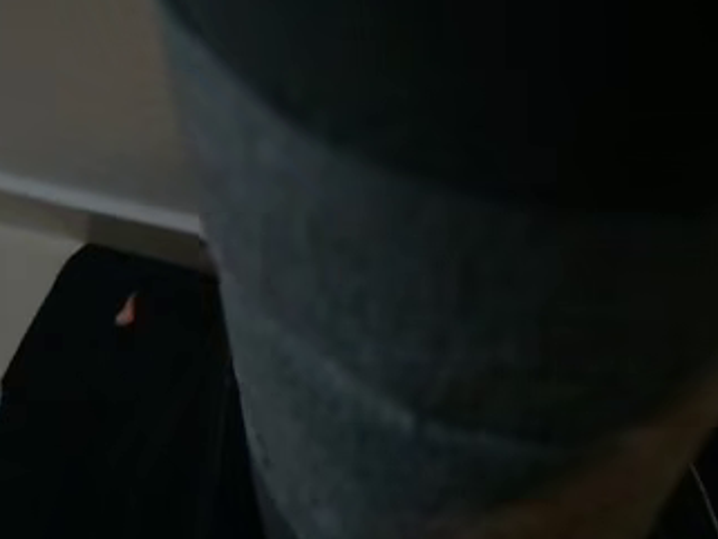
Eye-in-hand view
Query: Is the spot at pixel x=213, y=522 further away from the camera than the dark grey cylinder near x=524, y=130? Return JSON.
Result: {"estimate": true}
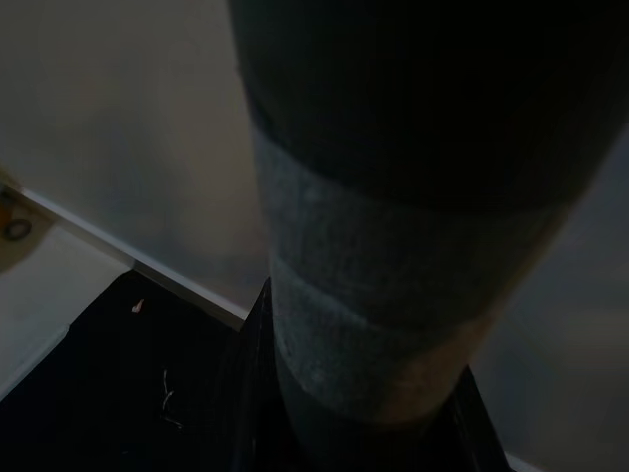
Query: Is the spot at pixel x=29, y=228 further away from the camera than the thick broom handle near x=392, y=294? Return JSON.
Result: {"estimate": true}
